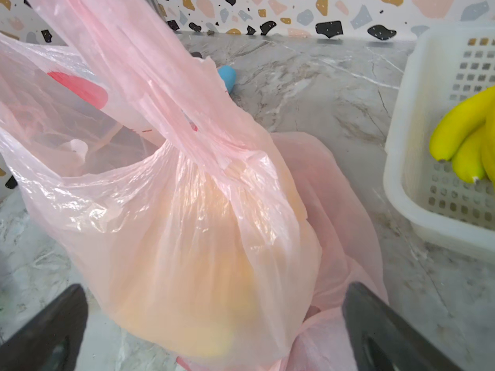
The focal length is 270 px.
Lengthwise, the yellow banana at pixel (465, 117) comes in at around 109 mm.
